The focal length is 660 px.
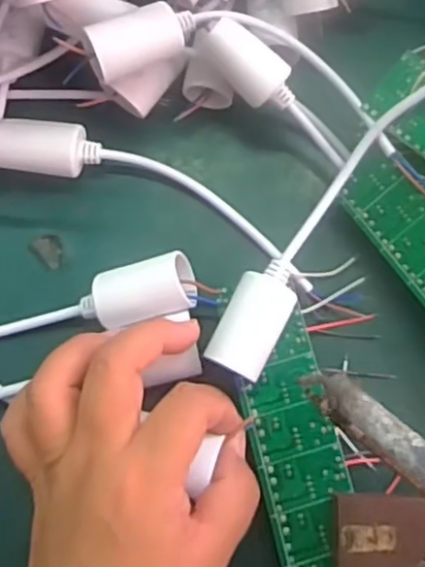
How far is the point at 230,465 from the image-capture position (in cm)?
30.2

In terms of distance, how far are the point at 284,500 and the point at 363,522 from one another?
0.121 ft

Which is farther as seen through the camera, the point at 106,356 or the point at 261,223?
the point at 261,223

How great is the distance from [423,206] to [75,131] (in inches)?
7.03

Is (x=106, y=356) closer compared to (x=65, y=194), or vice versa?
(x=106, y=356)

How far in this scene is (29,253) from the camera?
35.4cm

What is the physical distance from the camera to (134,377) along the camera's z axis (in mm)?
286

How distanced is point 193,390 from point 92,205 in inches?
4.76

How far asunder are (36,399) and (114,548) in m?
0.064

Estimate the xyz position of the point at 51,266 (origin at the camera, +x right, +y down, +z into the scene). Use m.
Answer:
(-0.081, -0.011, 0.352)

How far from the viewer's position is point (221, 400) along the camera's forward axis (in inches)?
11.74

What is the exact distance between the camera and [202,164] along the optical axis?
354 mm

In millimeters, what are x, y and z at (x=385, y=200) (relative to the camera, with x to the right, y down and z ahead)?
(86, -41, 317)

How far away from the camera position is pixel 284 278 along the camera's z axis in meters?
0.312

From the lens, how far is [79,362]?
291mm

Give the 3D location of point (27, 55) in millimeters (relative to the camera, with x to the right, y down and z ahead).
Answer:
(-100, -124, 350)

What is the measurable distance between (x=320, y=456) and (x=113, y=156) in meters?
0.179

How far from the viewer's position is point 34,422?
11.45 inches

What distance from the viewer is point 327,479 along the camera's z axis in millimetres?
314

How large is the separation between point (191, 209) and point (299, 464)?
0.435 ft
